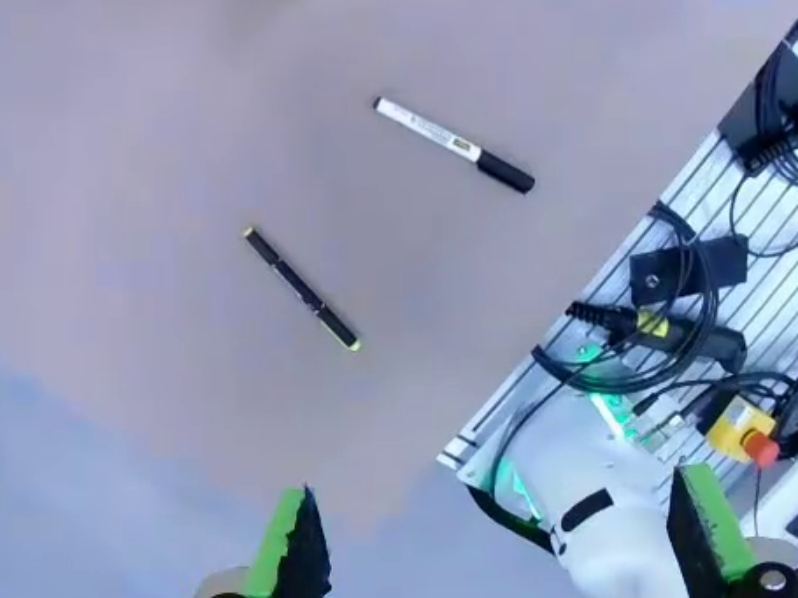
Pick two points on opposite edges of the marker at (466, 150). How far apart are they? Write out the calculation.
Real size ~ 13.5 cm
Endpoints: (376, 99), (530, 186)
Size in the image = sqrt((530 - 376)**2 + (186 - 99)**2) = 177 px
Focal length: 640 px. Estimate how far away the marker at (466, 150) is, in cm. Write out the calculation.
Distance from the camera = focal length * real size / size in the image = 640 * 13.5 / 177 = 48.8 cm
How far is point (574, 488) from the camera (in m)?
0.62
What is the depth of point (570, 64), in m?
0.46
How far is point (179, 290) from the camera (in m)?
0.48
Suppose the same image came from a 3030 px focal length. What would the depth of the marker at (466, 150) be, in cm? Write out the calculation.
Distance from the camera = focal length * real size / size in the image = 3030 * 13.5 / 177 = 231.1 cm
